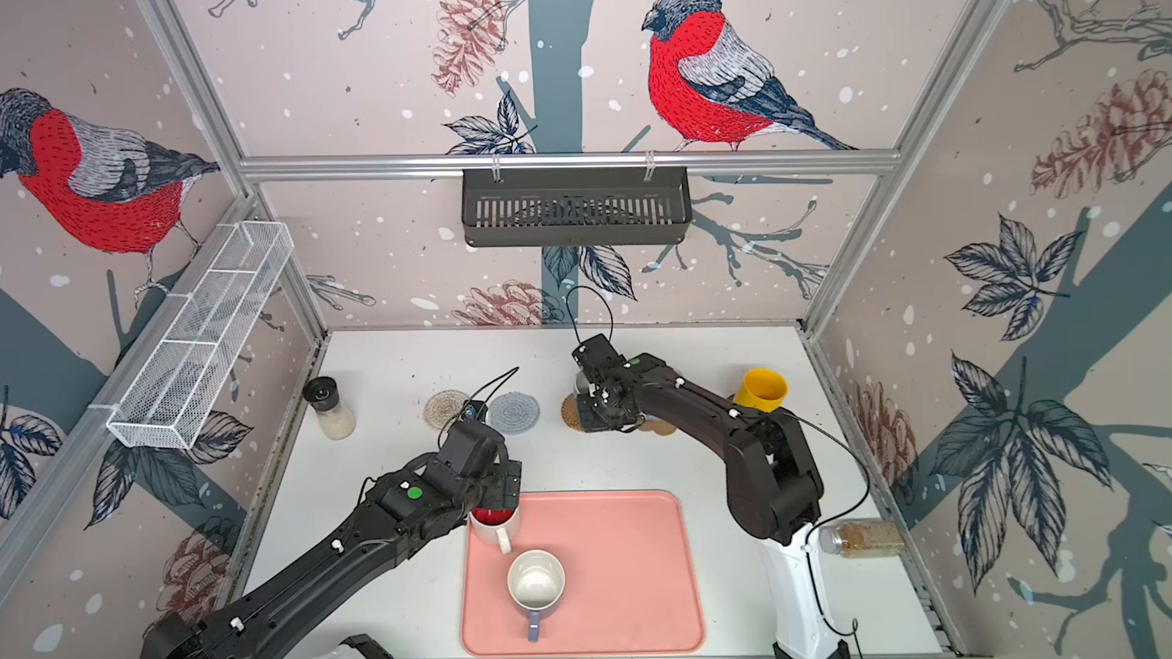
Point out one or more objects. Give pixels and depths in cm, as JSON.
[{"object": "black hanging basket", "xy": [572, 208], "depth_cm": 107.3}, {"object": "black-lid spice jar", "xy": [321, 393], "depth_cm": 97.4}, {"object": "white mug purple handle", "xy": [535, 581], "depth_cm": 84.6}, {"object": "white wire mesh basket", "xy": [255, 252], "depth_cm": 93.8}, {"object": "clear jar with grains", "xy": [869, 538], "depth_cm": 85.0}]
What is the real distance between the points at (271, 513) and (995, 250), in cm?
124.1
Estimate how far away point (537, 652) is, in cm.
78.3
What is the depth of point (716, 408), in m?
0.63
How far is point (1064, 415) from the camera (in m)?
0.65
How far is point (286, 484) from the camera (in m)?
0.99
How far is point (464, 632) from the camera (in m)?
0.80
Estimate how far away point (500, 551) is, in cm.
83.9
